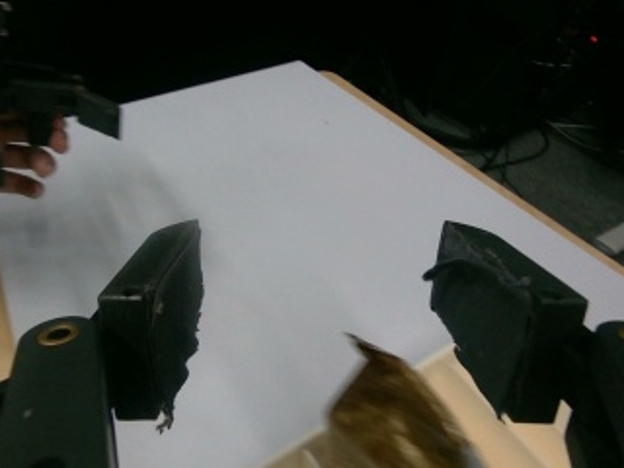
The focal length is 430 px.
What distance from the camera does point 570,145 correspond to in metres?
1.81

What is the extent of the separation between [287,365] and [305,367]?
0.01m

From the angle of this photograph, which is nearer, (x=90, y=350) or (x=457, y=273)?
(x=90, y=350)

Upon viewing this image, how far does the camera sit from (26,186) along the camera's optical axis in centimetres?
33.3

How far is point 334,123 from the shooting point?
22.84 inches

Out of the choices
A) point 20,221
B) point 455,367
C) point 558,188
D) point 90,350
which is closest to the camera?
point 90,350

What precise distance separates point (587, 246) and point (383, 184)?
0.21 metres

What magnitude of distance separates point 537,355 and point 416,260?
353 mm

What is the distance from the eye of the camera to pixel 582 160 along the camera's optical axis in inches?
68.48

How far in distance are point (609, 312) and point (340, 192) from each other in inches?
10.72

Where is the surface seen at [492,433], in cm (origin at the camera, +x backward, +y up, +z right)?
(-25.3, -11.5, 10.3)

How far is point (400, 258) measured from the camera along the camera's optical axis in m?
0.42

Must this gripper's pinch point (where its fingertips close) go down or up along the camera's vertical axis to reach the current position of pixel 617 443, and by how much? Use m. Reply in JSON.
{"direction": "down", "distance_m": 0.022}

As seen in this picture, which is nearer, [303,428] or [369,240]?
[303,428]

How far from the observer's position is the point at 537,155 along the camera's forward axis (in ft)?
5.73

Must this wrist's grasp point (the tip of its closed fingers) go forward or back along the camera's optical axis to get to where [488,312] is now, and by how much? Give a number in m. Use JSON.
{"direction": "back", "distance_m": 0.031}

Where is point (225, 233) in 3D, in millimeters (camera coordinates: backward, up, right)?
(-422, 1, -88)

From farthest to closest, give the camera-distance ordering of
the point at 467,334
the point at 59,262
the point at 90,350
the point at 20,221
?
the point at 20,221 → the point at 59,262 → the point at 467,334 → the point at 90,350

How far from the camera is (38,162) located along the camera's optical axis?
0.31 m

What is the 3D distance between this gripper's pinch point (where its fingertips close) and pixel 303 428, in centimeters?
22.4

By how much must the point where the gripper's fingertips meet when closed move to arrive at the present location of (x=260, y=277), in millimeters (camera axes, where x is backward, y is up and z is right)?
(-274, -34, -47)

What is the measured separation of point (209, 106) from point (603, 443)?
59.5 cm

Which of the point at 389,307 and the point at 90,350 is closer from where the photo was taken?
the point at 90,350

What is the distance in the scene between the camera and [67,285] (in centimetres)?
35.9

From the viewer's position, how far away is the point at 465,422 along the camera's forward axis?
26.3 centimetres

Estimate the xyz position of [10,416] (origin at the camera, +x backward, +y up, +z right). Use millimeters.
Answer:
(-48, -22, -36)

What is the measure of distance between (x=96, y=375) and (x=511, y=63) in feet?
5.56
